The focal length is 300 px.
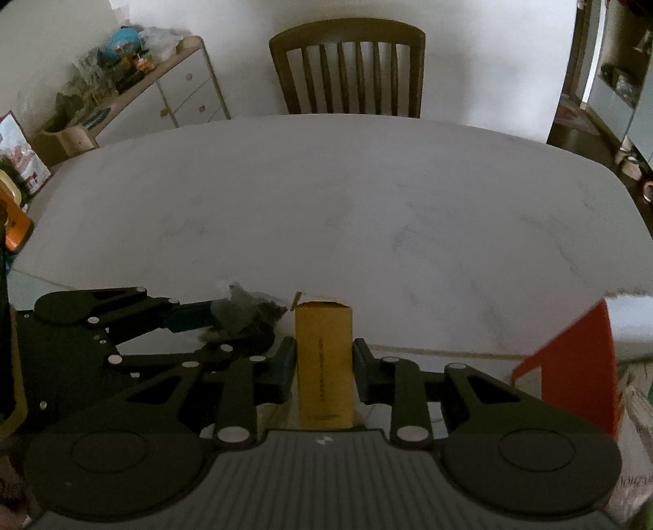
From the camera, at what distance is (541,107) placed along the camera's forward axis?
2.497 ft

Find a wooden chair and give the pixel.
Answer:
[351, 69]

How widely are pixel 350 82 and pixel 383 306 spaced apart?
861mm

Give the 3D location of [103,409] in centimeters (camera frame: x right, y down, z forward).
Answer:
(-5.3, 3.3, 5.4)

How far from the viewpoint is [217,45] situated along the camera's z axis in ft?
2.631

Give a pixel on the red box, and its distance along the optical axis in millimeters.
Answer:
(580, 359), 95 millimeters

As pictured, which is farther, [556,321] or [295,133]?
[295,133]

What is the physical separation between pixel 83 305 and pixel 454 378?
19.2cm

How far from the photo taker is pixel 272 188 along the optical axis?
299 millimetres

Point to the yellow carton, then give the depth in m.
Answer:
[323,359], 0.131 m

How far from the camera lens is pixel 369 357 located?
11.1 centimetres

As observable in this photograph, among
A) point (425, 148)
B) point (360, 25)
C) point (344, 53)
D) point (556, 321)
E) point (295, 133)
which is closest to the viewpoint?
point (556, 321)

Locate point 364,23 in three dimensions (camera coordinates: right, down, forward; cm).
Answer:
(11.1, -68.3, 62.8)

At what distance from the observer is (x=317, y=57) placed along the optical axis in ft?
2.468

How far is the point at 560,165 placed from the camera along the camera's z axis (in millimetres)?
269

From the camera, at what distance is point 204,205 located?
30.3 centimetres

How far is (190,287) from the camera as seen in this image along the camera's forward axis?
0.248 meters

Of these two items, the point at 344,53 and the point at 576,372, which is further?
the point at 344,53

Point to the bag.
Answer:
(249, 316)

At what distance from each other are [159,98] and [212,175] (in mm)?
609

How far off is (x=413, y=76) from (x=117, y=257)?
83.8cm
